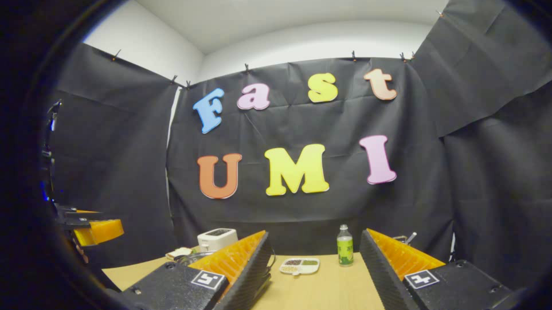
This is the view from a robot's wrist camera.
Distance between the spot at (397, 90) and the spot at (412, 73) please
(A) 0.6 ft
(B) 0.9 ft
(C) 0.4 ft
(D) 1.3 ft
B

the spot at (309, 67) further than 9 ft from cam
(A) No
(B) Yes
A

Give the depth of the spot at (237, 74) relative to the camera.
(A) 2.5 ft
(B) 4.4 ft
B

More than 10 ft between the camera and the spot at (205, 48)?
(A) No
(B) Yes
A

